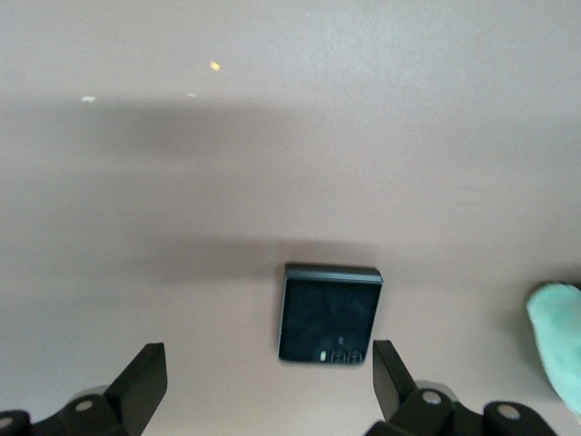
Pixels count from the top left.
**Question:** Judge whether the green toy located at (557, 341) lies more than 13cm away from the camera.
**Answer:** Yes.

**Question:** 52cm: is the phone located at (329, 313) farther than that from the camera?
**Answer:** No.

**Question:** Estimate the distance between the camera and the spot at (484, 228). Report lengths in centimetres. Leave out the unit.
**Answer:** 25.7

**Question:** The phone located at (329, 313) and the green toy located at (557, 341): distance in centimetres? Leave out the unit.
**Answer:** 16.2

